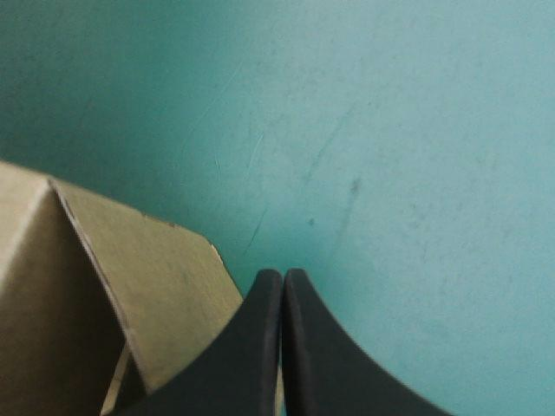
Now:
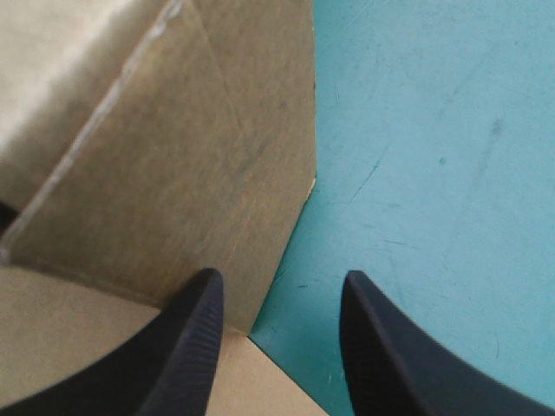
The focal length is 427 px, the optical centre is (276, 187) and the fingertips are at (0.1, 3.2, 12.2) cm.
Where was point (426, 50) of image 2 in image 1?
[292, 115]
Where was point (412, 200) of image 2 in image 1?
[289, 259]
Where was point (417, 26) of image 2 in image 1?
[283, 91]
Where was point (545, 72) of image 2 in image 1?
[395, 130]
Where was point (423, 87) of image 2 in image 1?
[292, 152]
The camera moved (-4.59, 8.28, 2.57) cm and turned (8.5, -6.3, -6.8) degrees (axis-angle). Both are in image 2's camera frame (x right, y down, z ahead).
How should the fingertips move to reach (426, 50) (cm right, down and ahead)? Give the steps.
In image 1: (292, 115)
Lens distortion: small
Without the rotation = (292, 115) rotated by (-8.5, 6.3, 6.8) degrees = (344, 184)
Shift in y = 184 - 50 = 134 px
Pixels from centre = 184 - 187 = -3 px
Depth = (focal length * move down - pixels from centre * move ahead) / shift = (427 * 8.28 - (-3) * 2.57) / 134 = (3535.56 - (-7.71)) / 134 = 3543.27 / 134 = 26.4 cm
Right of the camera = (x - centre x) * depth / focal length = (426 - 276) * 26.4 / 427 = 9.3 cm
Down from the camera = (y - centre y) * depth / focal length = (50 - 187) * 26.4 / 427 = -8.5 cm
From the fingertips = (right, down, depth) - fingertips = (9.3, -8.5, 26.4) - (0.1, 3.2, 12.2) = (9.2, -11.7, 14.2) cm
Would closing now pinch that exact spot? no
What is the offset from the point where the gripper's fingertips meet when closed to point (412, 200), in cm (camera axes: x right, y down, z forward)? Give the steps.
In image 1: (289, 259)
Lens distortion: small
Without the rotation = (289, 259) rotated by (-8.5, 6.3, 6.8) degrees = (325, 331)
Shift in y = 331 - 200 = 131 px
Pixels from centre = 331 - 187 = 144 px
Depth = (focal length * move down - pixels from centre * move ahead) / shift = (427 * 8.28 - 144 * 2.57) / 131 = (3535.56 - 370.08) / 131 = 3165.48 / 131 = 24.2 cm
Right of the camera = (x - centre x) * depth / focal length = (412 - 276) * 24.2 / 427 = 7.7 cm
Down from the camera = (y - centre y) * depth / focal length = (200 - 187) * 24.2 / 427 = 0.7 cm
From the fingertips = (right, down, depth) - fingertips = (7.7, 0.7, 24.2) - (0.1, 3.2, 12.2) = (7.6, -2.5, 12.0) cm
Would closing now pinch that exact spot? no
